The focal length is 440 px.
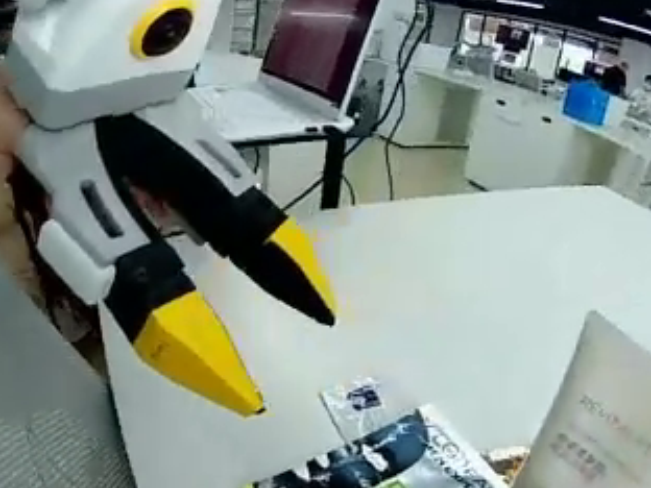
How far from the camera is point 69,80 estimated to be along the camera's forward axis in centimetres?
12.2

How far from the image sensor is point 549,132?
237.3cm

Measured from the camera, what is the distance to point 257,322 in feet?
1.307

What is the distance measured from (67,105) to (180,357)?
96 mm

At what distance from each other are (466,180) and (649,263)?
8.450 feet

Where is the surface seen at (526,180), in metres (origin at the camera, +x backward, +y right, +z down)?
(-2.584, 1.261, -0.438)

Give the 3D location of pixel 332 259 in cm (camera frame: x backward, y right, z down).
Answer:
(-51.1, 0.8, 1.8)

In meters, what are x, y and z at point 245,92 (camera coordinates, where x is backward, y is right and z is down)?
(-0.739, -0.144, -0.268)

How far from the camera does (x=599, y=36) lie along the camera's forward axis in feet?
14.489

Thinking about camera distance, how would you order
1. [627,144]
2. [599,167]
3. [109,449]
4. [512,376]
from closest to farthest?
[109,449], [512,376], [627,144], [599,167]

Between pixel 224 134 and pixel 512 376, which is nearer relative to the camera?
pixel 512 376

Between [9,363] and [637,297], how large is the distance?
0.693 m

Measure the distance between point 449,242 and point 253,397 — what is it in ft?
1.581

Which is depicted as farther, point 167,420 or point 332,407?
point 332,407

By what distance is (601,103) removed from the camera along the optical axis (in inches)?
89.70

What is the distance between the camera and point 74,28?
0.114 m

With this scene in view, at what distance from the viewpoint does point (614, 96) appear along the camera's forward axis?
233.9 centimetres

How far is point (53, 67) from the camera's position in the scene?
0.117 m

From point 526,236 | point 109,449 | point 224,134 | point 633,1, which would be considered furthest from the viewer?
point 633,1

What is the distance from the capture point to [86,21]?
114 millimetres

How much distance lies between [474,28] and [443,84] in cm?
246.6

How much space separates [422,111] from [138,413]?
353.7 centimetres

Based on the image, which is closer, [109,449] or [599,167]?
[109,449]
